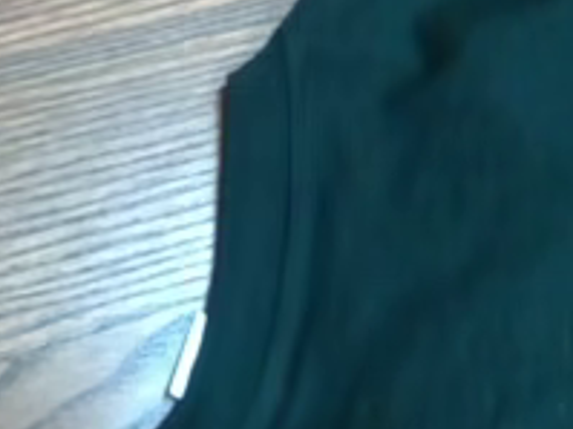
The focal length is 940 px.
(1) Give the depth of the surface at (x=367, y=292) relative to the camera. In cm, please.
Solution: 27.8 centimeters
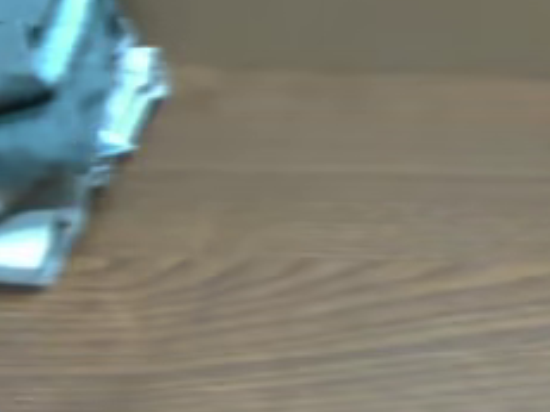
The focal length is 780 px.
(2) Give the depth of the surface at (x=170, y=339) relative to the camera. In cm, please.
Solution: 35.7 centimeters
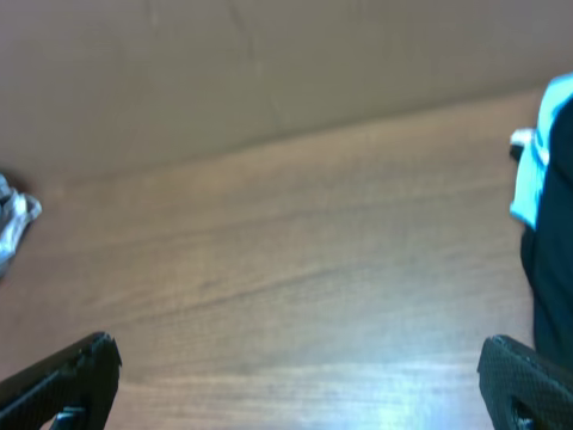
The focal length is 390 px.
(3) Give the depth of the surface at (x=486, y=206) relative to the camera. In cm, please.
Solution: 47.5 centimeters
